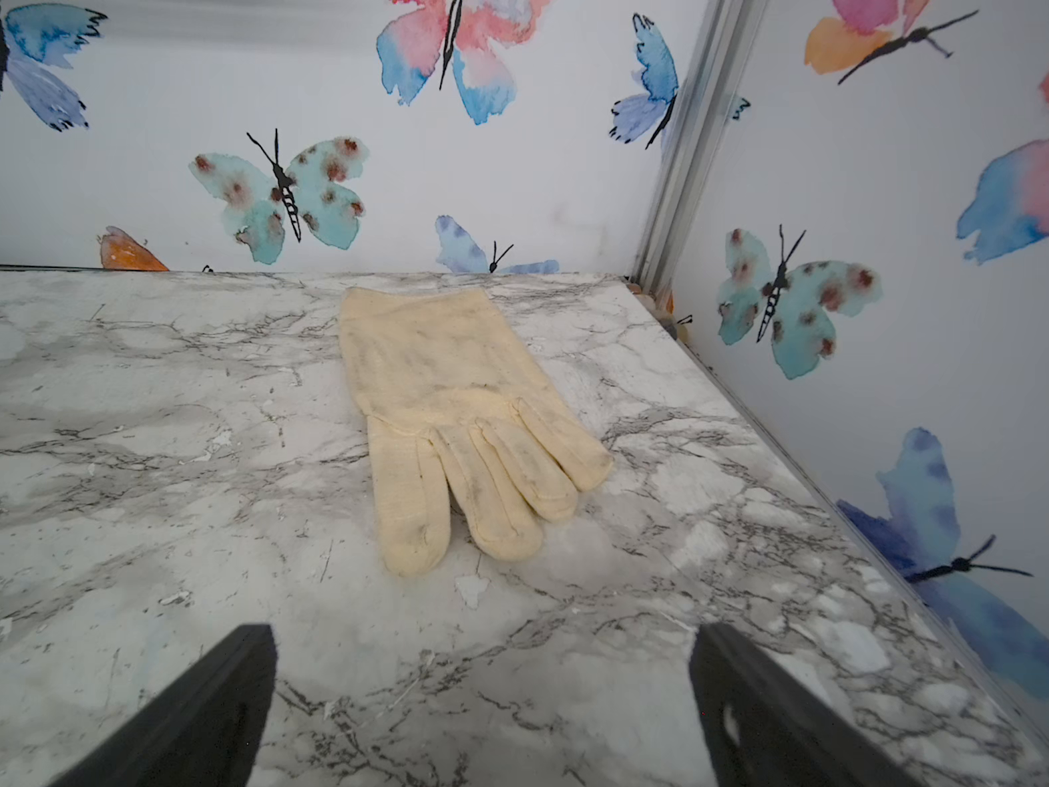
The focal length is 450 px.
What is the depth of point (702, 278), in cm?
43.3
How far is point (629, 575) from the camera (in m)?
0.215
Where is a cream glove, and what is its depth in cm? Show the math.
Position in the image: (453, 416)
Edges: (368, 438), (562, 399)
Span in pixels = sqrt((562 - 368)^2 + (438 - 399)^2) = 198 px
Actual span ≈ 12.1 cm
Distance = focal length * actual span / span in pixels = 450 * 12.1 / 198 = 27.5 cm
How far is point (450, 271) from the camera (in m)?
0.460
